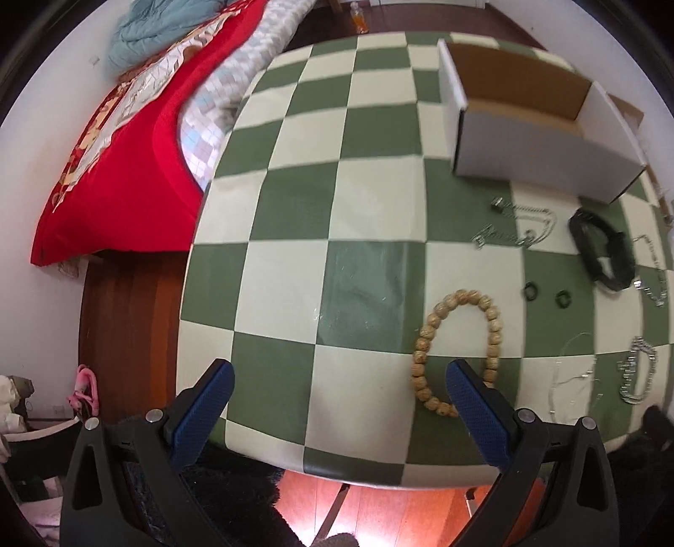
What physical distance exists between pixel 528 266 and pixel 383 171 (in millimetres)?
143

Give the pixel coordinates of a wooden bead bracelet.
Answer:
(456, 351)

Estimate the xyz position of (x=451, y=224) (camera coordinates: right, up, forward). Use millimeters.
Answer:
(86, 47, 180)

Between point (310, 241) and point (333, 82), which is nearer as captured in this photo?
point (310, 241)

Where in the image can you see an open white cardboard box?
(535,122)

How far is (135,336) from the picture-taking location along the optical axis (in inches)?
33.48

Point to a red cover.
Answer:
(126, 168)

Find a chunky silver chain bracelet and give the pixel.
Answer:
(637, 374)

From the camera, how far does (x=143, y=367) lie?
0.80 m

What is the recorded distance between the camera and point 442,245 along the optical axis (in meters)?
0.18

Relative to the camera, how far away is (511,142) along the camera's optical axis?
0.433 ft

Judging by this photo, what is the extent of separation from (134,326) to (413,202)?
1.20 metres

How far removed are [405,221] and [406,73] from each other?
0.22 metres

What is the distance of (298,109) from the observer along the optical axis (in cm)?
25.4

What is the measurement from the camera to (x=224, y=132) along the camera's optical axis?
30.9 centimetres

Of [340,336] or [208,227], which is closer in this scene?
[340,336]

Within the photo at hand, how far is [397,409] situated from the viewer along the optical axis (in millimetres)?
162

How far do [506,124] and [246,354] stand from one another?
0.26m

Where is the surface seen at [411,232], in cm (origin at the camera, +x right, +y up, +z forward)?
(5.5, 4.0, 18.7)

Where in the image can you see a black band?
(602, 254)

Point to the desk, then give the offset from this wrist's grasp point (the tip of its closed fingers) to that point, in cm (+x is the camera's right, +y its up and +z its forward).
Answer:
[291,219], offset (-4.2, 9.2, 8.7)

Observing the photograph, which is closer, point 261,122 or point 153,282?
point 261,122

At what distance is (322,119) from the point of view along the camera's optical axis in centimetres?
23.9
